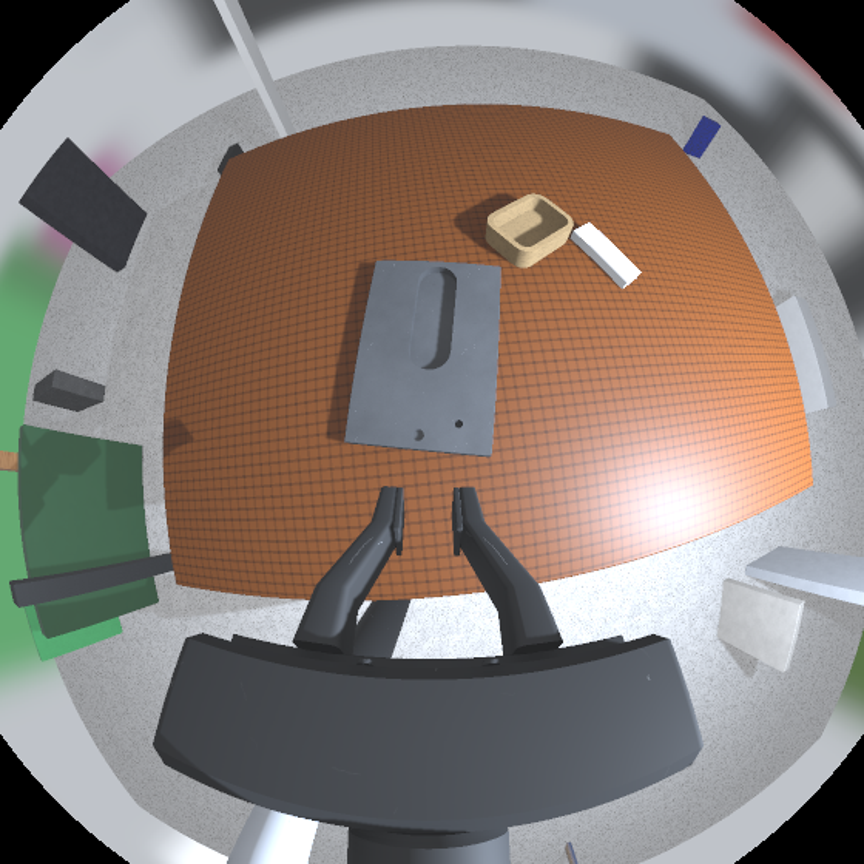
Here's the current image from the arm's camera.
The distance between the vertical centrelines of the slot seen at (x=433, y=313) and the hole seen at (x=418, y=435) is 132 mm.
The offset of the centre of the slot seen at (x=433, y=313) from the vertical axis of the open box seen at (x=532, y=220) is 182 mm.
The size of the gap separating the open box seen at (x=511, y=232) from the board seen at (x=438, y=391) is 26 mm.
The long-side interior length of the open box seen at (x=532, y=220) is 90 mm.
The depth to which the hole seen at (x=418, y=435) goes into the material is 5 mm.
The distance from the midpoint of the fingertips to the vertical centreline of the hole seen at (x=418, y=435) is 56 mm.
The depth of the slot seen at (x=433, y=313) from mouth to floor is 12 mm.
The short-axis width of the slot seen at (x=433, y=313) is 44 mm.
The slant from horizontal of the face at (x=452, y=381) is 0 degrees.
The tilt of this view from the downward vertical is 9 degrees.
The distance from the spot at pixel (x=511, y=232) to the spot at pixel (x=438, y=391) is 241 mm.
